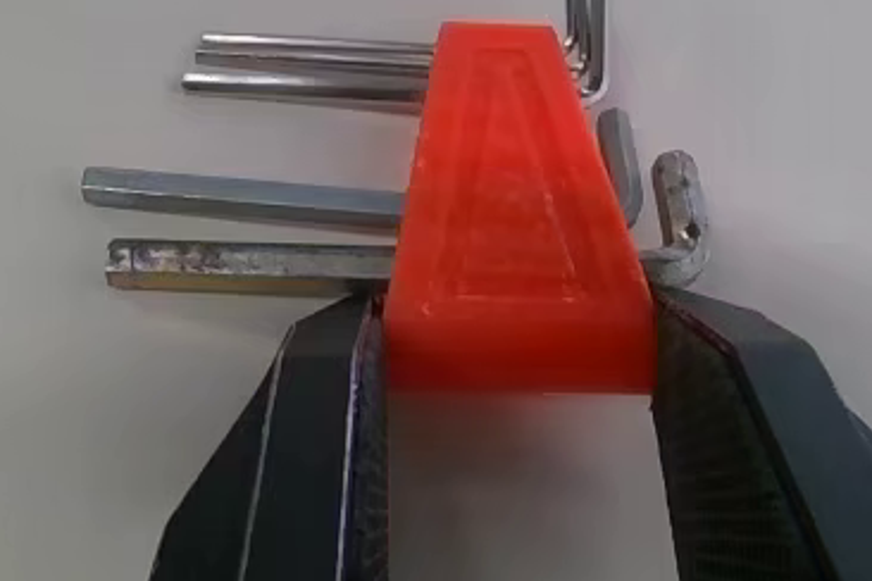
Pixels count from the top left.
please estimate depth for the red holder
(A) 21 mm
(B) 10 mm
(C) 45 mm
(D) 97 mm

D

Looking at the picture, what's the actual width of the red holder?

22 mm

